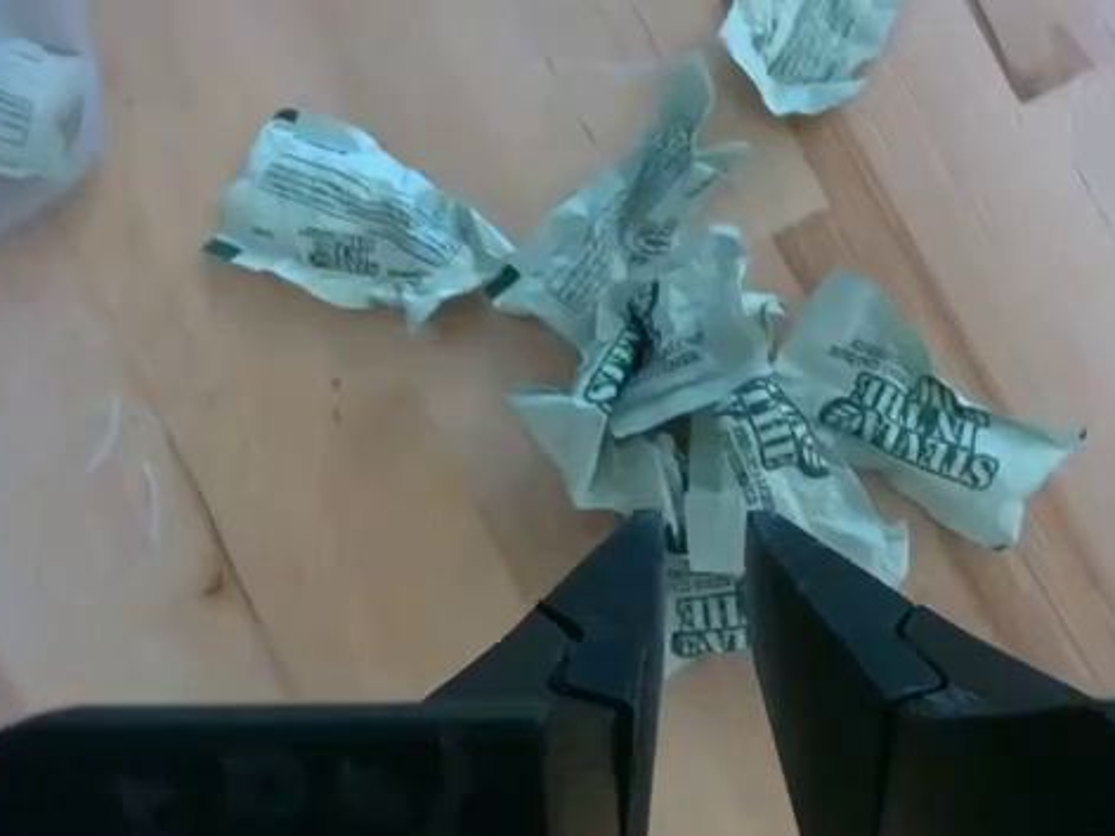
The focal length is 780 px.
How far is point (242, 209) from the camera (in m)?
0.140
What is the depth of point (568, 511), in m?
0.145
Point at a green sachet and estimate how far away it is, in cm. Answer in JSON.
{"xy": [964, 459], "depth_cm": 13.9}
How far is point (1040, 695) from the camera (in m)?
0.061
